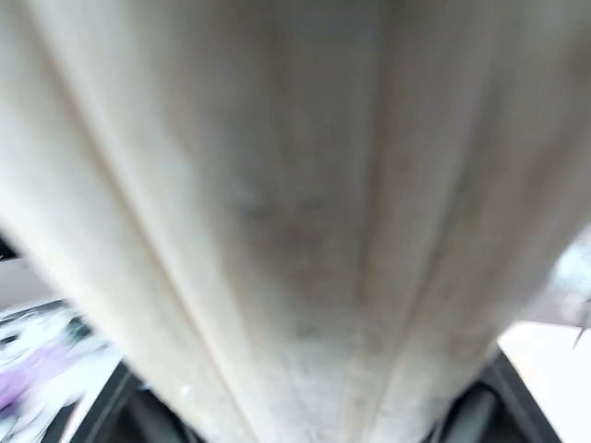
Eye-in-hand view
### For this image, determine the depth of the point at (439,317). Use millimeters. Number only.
65

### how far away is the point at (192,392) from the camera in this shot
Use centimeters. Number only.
6.7

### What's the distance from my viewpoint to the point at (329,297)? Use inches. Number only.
3.1

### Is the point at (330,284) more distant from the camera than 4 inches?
No

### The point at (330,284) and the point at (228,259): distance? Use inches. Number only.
1.3

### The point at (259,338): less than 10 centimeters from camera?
Yes

